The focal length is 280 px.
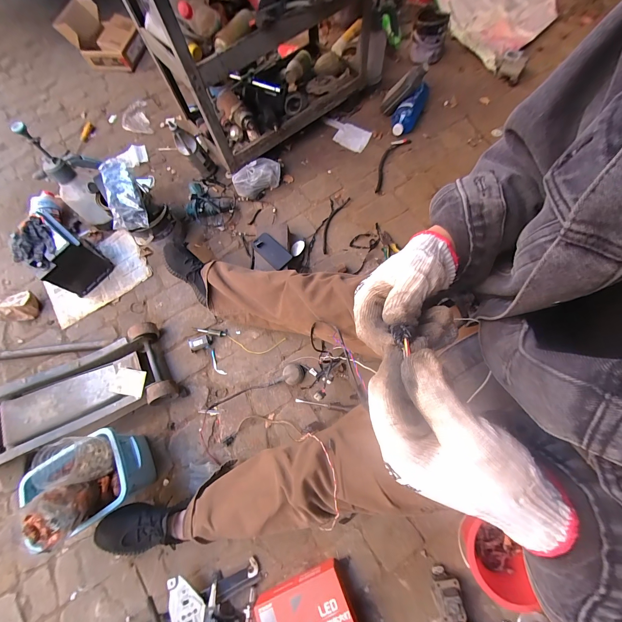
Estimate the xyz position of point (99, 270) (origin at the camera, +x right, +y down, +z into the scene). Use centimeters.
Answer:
(-75.1, -14.3, 100.6)

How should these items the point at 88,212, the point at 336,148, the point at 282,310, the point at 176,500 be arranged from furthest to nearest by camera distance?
the point at 336,148
the point at 88,212
the point at 176,500
the point at 282,310

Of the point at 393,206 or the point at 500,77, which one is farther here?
the point at 500,77

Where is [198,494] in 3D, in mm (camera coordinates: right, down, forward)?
(-278, 454, 702)

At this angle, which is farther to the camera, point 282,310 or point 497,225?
point 282,310

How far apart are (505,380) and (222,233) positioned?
104.2 centimetres

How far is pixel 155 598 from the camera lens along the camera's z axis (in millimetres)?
697

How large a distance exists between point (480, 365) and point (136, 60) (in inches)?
71.44

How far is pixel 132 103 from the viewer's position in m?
1.236

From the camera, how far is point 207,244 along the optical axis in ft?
3.464

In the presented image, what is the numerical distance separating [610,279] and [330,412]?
2.451ft

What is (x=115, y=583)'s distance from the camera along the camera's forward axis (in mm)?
739

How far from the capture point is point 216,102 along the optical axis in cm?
102.9

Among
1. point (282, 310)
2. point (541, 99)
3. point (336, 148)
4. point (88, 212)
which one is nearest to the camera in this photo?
point (541, 99)

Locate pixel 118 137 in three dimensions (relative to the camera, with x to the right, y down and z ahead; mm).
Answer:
(-831, -747, 1223)

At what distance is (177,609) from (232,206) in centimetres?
118.7

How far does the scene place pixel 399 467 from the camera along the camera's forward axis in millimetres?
178

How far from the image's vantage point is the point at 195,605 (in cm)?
68.5

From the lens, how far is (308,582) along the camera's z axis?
0.682 m

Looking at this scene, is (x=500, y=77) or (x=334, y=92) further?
(x=500, y=77)

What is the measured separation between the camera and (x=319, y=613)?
2.145 ft

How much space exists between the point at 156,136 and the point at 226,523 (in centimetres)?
140.5

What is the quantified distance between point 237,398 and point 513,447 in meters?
0.817
